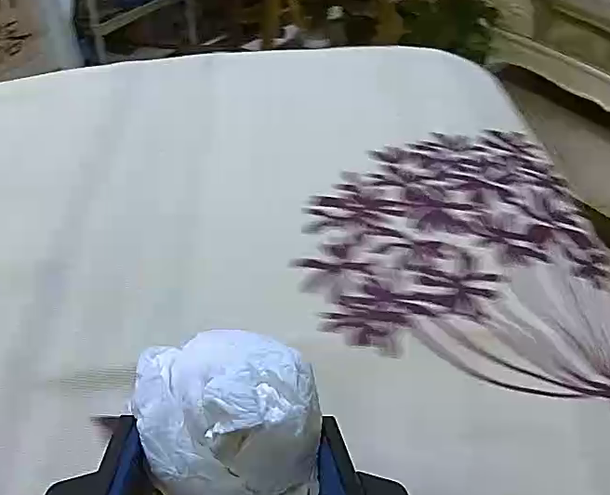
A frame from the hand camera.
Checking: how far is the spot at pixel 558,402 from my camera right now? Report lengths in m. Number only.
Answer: 0.140
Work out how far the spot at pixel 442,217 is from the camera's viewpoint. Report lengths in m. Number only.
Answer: 0.191
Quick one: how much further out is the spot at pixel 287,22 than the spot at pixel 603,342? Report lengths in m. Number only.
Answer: 1.025
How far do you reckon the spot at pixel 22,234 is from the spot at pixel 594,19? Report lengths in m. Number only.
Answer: 1.353
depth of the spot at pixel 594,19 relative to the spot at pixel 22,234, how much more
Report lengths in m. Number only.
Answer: 0.959
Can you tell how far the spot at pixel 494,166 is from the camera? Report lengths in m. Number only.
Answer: 0.211
